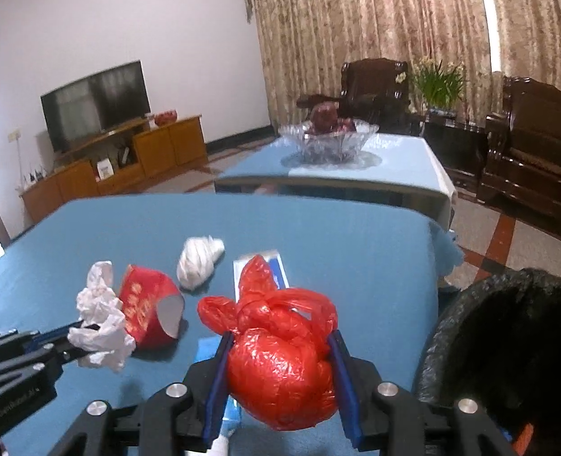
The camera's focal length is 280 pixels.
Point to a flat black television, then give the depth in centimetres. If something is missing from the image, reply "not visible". (95, 100), 213.9 cm
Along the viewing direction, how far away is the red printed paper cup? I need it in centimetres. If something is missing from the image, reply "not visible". Maybe 23.6 cm.
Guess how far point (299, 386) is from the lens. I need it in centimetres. I'd estimate 8.4 cm.
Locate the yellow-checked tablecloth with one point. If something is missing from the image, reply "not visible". not visible
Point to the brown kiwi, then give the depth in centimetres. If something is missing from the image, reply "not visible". not visible
